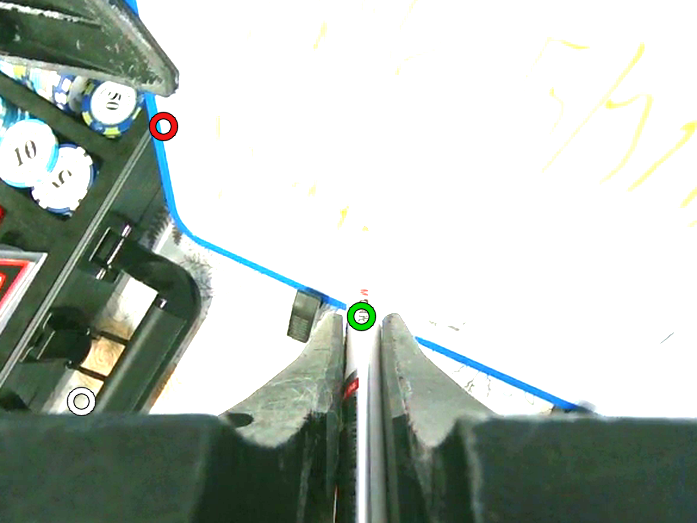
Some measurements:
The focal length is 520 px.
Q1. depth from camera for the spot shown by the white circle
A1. 32.5 cm.

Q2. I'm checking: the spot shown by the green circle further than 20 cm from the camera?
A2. No.

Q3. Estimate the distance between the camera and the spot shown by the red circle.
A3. 24.5 cm.

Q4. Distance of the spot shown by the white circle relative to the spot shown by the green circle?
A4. 26.3 cm.

